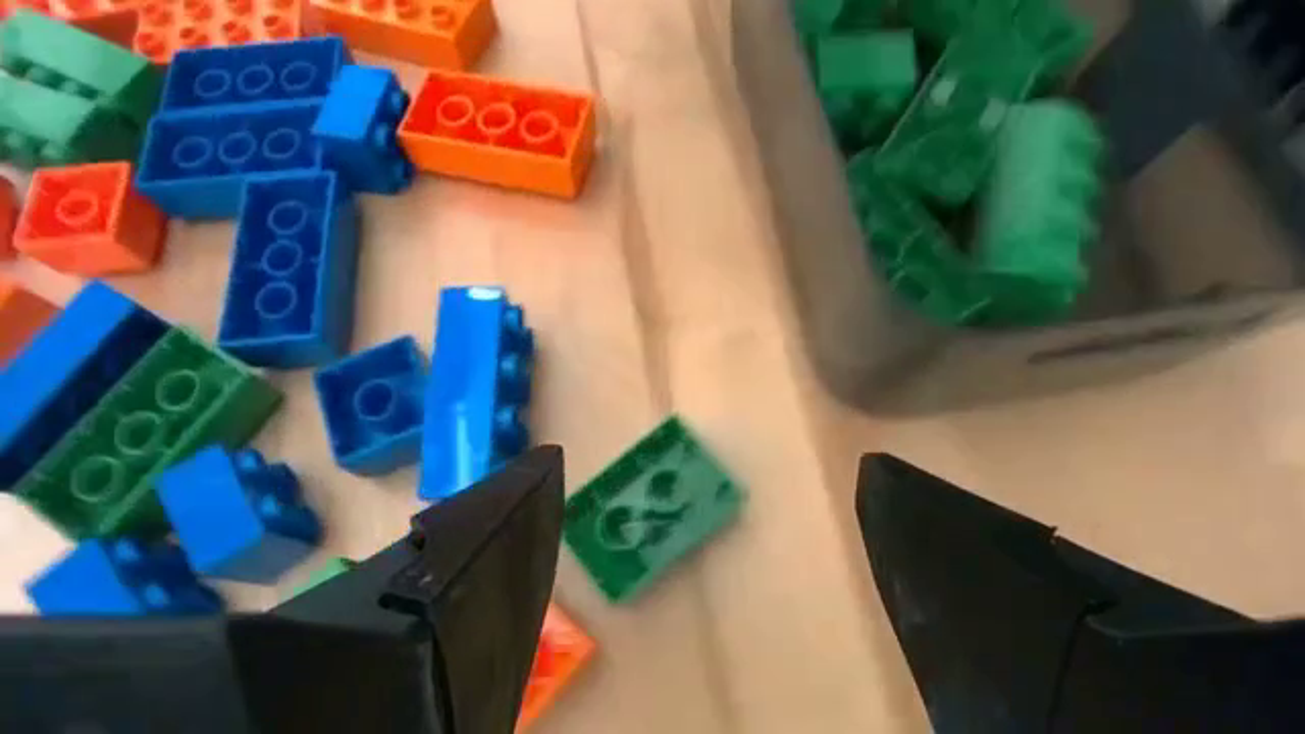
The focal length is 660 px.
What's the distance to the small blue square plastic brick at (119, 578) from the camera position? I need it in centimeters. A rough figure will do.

Approximately 17 cm

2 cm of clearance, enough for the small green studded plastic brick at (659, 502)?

No

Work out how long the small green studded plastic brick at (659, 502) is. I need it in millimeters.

Approximately 47 mm

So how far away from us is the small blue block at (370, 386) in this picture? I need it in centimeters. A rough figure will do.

Approximately 20 cm

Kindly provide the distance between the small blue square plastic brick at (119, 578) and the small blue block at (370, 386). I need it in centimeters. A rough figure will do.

Approximately 8 cm

